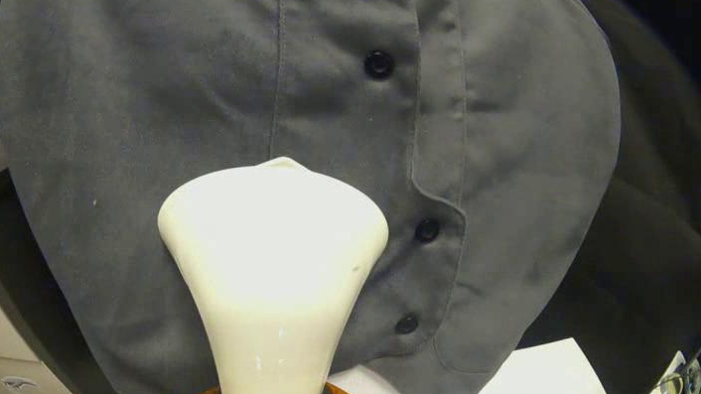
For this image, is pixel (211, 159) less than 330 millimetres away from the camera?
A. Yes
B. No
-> A
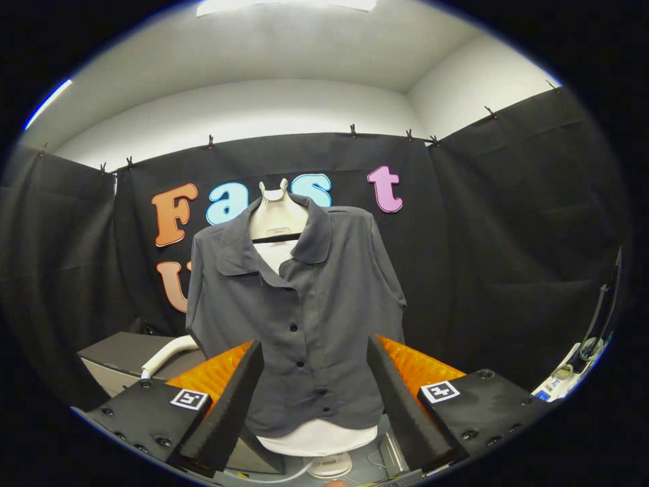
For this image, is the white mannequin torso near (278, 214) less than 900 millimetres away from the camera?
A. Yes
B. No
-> A
